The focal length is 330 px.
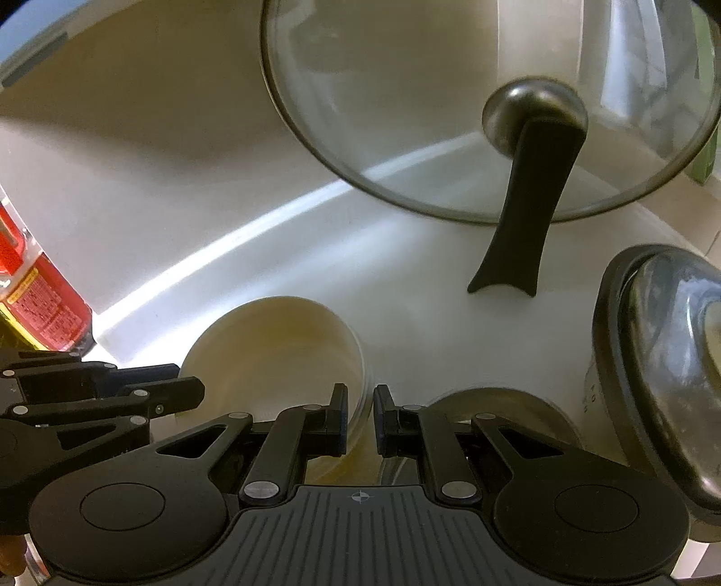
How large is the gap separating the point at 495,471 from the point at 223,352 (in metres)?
0.16

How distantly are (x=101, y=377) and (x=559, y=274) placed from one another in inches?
13.71

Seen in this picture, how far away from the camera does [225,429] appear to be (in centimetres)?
8.0

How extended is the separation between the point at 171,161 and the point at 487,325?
0.858ft

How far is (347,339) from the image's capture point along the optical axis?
17.3 cm

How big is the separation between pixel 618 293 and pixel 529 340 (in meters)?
0.10

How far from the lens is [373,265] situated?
0.982ft

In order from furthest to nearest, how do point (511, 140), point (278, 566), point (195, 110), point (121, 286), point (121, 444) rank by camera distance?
point (121, 286) → point (195, 110) → point (511, 140) → point (121, 444) → point (278, 566)

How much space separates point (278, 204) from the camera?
0.27m

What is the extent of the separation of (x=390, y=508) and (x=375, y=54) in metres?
0.30

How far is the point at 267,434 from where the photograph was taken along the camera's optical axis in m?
0.09

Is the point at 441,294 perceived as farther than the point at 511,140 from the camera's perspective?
Yes

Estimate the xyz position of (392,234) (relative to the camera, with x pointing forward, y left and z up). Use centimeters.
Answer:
(32.1, -3.5, 7.6)

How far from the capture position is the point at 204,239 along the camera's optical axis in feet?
0.83

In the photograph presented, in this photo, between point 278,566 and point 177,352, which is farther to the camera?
point 177,352

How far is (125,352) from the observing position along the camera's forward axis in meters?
0.25

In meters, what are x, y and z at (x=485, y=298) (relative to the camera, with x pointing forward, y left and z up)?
(0.263, -0.105, 0.012)

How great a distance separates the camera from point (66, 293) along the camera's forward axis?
24.6 centimetres

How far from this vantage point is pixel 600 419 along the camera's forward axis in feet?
0.50

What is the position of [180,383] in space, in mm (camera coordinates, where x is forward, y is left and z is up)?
(152, 88, -35)

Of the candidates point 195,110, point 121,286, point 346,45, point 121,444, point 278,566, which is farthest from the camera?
point 121,286

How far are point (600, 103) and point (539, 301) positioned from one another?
0.839 feet

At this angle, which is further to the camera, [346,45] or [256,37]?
[346,45]
